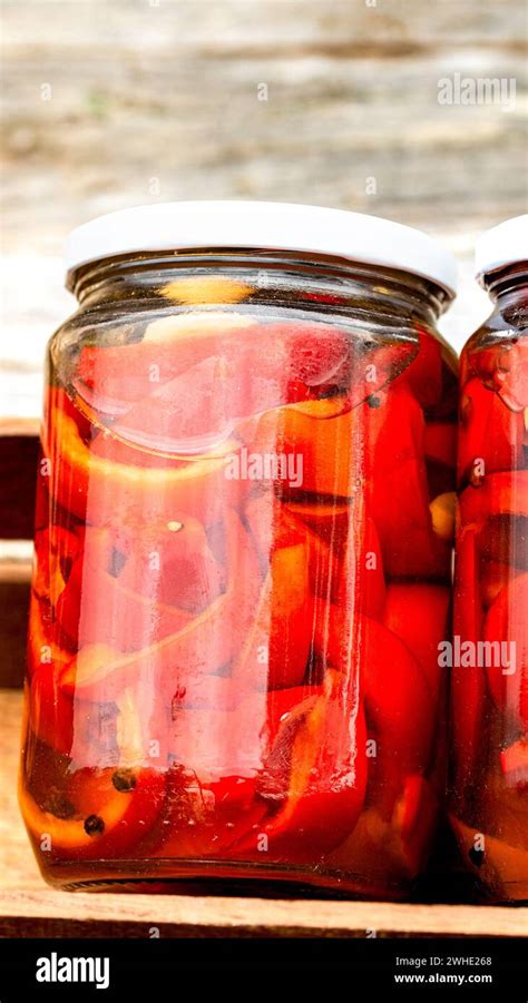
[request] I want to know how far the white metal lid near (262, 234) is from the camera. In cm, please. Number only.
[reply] 45.0
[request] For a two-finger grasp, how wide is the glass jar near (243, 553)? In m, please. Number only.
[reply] 0.088
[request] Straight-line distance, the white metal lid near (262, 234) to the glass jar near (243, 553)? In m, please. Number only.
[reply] 0.071
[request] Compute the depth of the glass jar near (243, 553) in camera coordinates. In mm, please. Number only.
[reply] 436
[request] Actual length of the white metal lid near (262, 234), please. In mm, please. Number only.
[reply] 82
